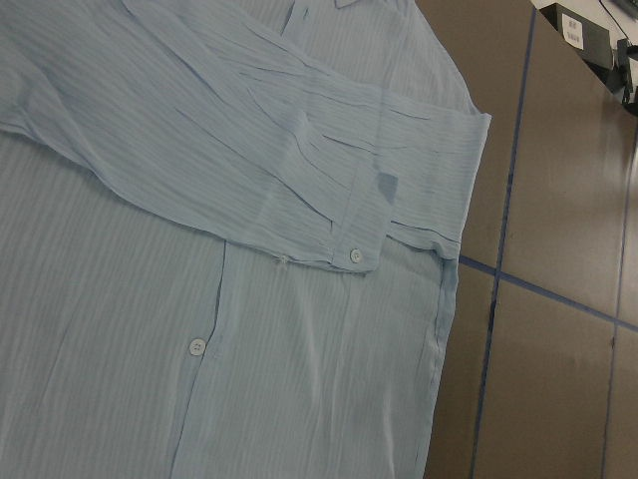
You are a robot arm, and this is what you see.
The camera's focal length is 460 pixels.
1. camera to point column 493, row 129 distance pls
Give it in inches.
23.7
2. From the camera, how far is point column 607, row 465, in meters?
0.819
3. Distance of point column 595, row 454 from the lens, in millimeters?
787
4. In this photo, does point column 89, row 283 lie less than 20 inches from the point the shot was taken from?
Yes.
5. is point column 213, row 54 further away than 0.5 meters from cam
No.
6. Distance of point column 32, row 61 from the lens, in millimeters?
282
